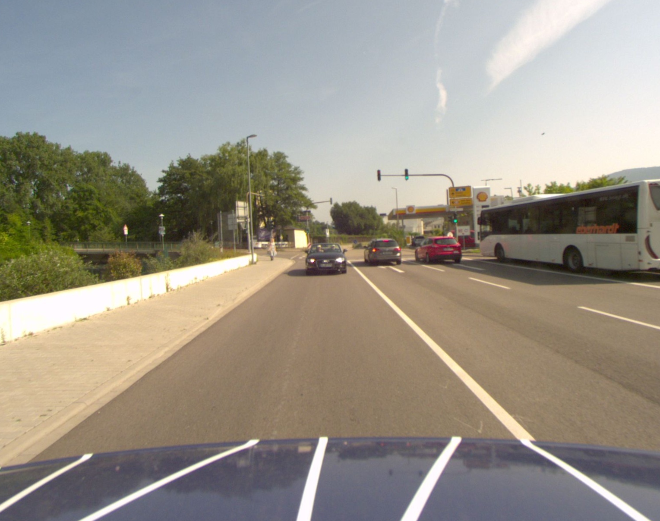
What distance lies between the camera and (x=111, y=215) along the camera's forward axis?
74.2 meters

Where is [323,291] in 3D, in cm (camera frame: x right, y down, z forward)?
(-23, 95, 1234)

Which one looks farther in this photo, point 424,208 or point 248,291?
point 424,208

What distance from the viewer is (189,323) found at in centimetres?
797

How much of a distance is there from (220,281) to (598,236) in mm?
13439

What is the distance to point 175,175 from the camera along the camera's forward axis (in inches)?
2522

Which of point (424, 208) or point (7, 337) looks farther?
point (424, 208)

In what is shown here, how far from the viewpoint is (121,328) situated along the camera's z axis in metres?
7.68

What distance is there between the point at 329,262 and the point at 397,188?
38783mm

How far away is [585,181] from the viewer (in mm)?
35913

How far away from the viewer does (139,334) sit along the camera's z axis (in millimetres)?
7177

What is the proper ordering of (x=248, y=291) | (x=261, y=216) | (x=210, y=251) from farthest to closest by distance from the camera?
(x=261, y=216) → (x=210, y=251) → (x=248, y=291)

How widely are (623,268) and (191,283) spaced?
14.0m

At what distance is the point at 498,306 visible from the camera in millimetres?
9086

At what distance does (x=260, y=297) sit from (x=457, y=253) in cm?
1164

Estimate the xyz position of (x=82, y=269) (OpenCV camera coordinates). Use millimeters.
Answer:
(-6165, 220, 9697)

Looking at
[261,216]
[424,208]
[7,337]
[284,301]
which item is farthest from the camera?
[261,216]

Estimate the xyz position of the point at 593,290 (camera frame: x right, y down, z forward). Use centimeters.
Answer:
(728, 82, 1107)

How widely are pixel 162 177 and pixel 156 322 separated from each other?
6136 centimetres

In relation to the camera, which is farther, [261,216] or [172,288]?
[261,216]

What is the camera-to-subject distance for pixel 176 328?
7.60m

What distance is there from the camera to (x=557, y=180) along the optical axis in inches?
1574

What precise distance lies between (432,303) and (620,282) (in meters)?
7.27
